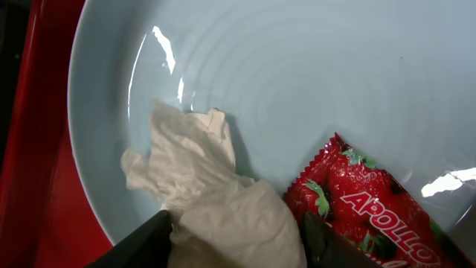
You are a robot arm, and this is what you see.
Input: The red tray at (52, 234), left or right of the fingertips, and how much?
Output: Estimate: 10.5 cm to the left.
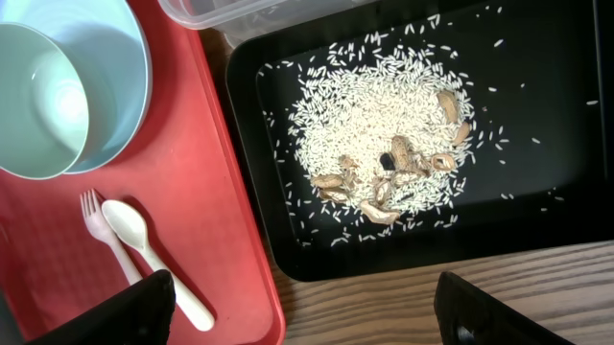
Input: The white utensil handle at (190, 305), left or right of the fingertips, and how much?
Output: Estimate: 11.2 cm to the left.
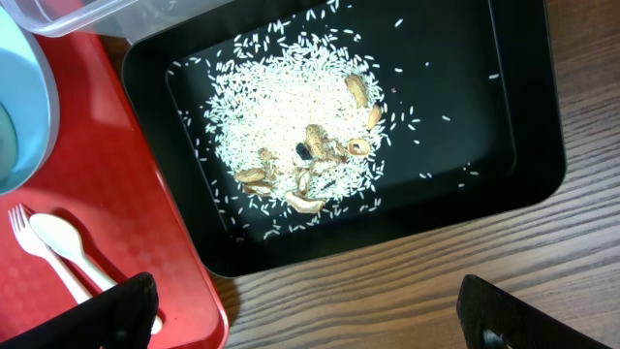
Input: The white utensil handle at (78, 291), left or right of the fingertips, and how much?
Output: Estimate: 22.8 cm to the left.
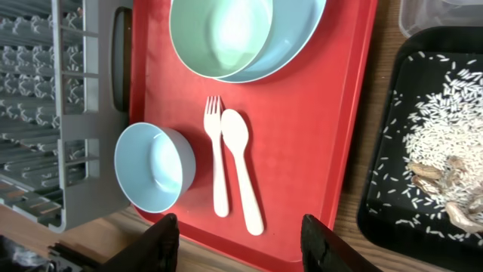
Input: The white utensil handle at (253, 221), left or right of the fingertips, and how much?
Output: Estimate: 1.7 cm to the right.
